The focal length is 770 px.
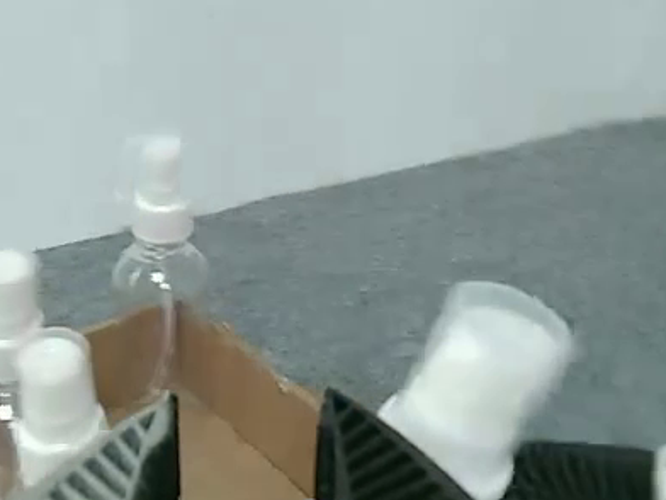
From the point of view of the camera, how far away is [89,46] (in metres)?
0.452

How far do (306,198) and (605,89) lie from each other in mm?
321

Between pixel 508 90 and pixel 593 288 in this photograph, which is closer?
pixel 593 288

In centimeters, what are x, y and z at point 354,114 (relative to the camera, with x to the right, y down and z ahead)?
(1.6, -10.2, 59.0)

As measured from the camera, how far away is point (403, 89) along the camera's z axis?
1.983 feet

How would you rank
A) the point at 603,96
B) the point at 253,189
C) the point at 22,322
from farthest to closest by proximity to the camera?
the point at 603,96 > the point at 253,189 > the point at 22,322

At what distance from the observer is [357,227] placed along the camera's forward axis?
0.568 meters

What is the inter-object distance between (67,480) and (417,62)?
53.8 cm

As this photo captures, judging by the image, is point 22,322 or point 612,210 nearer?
point 22,322

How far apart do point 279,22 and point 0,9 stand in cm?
17.9

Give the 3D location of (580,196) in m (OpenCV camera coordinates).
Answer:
(0.197, -0.042, 0.640)

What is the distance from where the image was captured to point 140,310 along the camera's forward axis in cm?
35.1

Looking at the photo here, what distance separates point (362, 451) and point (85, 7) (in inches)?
15.75

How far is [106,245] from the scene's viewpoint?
0.522m

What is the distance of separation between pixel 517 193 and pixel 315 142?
0.170m

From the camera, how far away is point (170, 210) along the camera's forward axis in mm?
319

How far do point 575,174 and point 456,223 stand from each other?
0.469ft

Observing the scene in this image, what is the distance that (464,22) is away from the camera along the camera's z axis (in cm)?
60.5

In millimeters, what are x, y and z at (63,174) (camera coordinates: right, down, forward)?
(-174, -49, 484)

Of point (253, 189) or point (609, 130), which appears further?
point (609, 130)

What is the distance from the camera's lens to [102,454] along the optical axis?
0.107 meters

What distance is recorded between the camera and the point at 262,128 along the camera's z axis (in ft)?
1.807

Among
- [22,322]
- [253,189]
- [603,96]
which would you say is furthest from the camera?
[603,96]
